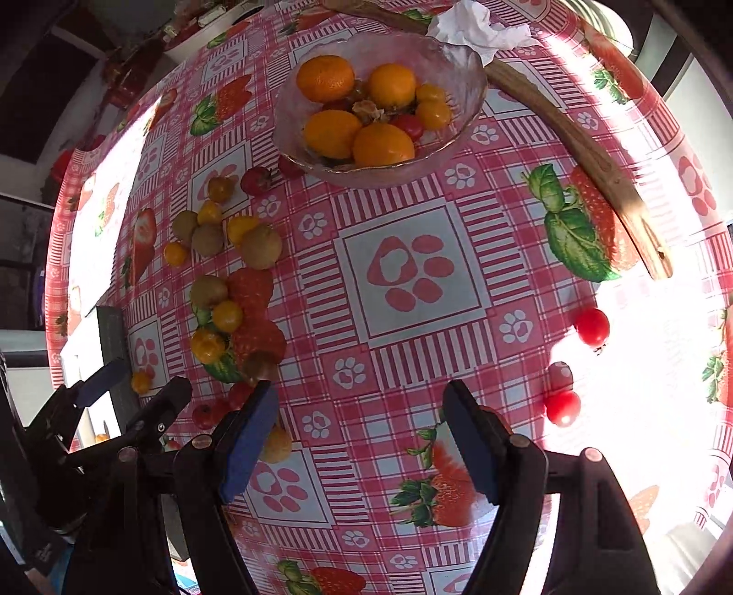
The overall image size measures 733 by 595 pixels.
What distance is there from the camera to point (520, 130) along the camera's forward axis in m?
0.137

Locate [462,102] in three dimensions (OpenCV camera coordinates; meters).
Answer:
(0.064, -0.130, 0.130)

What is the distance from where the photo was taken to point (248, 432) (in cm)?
8.2

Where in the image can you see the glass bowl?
(458, 60)

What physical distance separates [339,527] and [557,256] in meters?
0.224

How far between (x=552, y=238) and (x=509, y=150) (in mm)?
63

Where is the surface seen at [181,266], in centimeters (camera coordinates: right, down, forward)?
(-15.2, -3.9, 20.4)

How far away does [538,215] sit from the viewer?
134 mm

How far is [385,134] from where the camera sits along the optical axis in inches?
4.98

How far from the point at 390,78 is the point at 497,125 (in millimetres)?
77

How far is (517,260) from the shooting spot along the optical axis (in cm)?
13.7

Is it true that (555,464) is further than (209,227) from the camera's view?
No

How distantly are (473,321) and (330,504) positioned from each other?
0.148 meters

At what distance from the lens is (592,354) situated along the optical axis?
121 millimetres

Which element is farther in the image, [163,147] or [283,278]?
[163,147]

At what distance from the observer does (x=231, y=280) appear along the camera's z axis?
0.613 ft

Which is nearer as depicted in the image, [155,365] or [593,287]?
[593,287]

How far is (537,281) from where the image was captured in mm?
133
